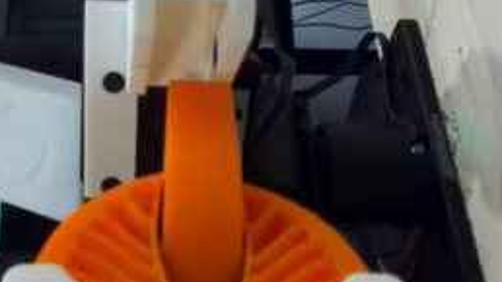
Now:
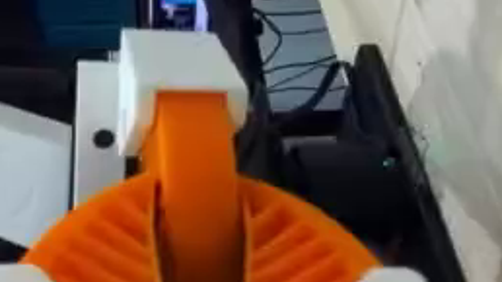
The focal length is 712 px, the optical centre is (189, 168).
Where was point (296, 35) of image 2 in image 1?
out of view
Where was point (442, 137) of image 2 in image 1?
[475, 128]
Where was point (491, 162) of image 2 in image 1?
out of view
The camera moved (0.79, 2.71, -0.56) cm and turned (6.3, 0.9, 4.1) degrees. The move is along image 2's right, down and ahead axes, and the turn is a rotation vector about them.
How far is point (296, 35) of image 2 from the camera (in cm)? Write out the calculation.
Same point in image 1: out of view, so can't triangulate
Depth ~ 270.4 cm
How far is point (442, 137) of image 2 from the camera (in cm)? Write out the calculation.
Same point in image 1: (475, 128)
Lens distortion: small
Corrected for the turn = (475, 128) rotated by (-6.3, -0.9, -4.1) degrees = (461, 186)
Disparity in y = 186 - 137 = 49 px
Pixels from centre = 186 - 168 = 18 px
Depth = (focal length * move down - pixels from centre * move ahead) / disparity = (712 * 2.71 - 18 * (-0.56)) / 49 = (1929.52 - (-10.08)) / 49 = 1939.6 / 49 = 39.6 cm
